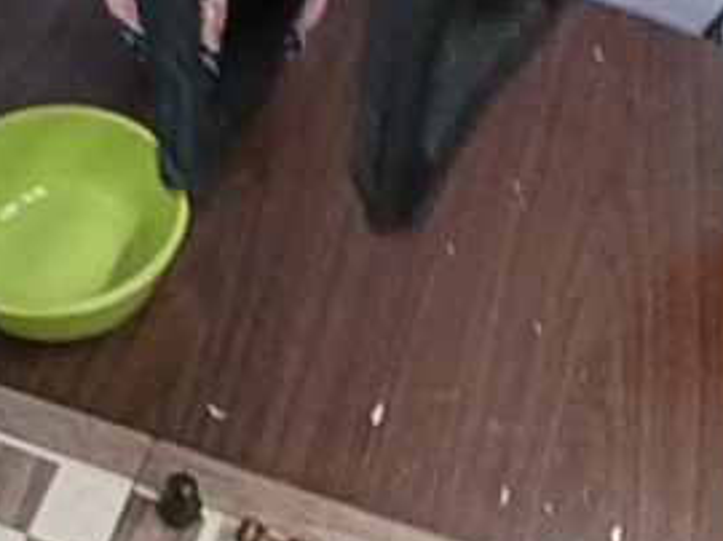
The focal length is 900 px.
From the camera's viewpoint, the farther of the surface at (424, 258) and the surface at (619, 140) is the surface at (619, 140).
Looking at the surface at (710, 368) and the surface at (325, 20), what sits nearer the lens is the surface at (710, 368).
From the viewpoint of this photo, the surface at (614, 437) is 39.8 centimetres away.
The surface at (403, 499) lies at roughly 36.2 centimetres from the camera.
